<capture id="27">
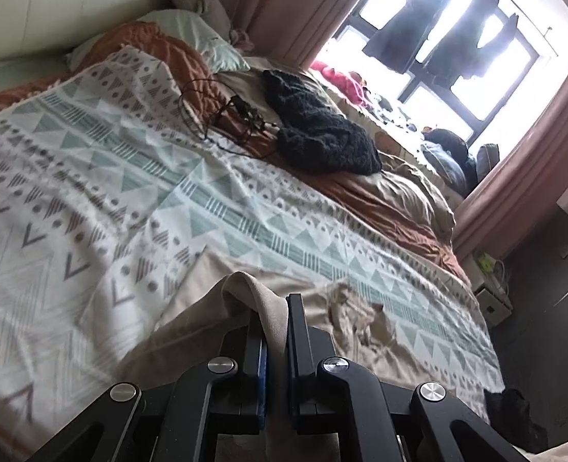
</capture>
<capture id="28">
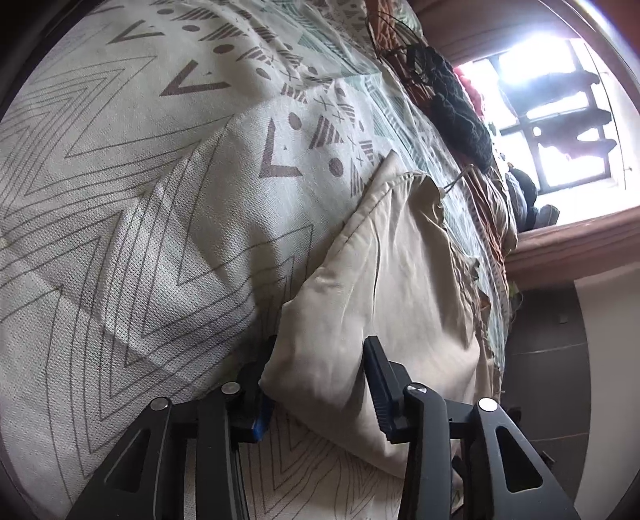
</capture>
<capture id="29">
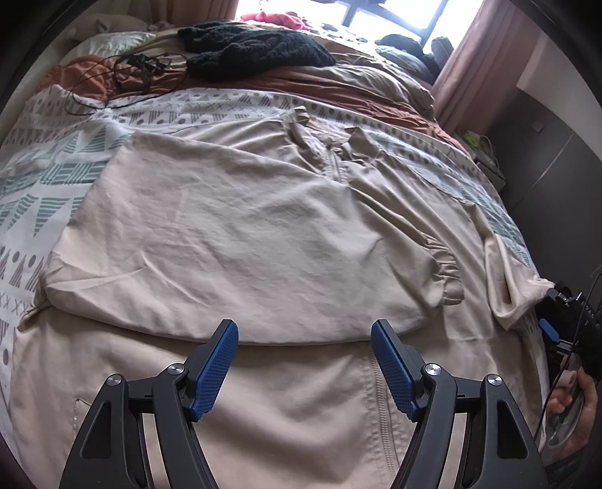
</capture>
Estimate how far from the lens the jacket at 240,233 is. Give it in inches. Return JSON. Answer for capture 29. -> {"value_in": 8.7}
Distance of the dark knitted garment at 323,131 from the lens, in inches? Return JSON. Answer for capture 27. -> {"value_in": 43.7}
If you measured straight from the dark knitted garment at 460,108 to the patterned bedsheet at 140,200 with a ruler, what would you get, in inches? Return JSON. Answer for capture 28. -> {"value_in": 41.0}
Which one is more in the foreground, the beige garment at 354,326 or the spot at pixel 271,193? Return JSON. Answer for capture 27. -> {"value": "beige garment at 354,326"}
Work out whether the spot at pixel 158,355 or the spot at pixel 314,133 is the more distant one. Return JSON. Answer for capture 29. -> {"value": "spot at pixel 314,133"}
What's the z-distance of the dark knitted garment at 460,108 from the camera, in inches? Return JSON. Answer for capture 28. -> {"value_in": 26.0}
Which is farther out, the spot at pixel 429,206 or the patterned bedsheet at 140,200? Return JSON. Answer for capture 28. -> {"value": "spot at pixel 429,206"}
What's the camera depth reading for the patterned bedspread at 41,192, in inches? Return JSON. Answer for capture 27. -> {"value_in": 15.4}
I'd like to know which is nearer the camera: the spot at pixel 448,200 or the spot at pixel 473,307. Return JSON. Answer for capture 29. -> {"value": "spot at pixel 473,307"}
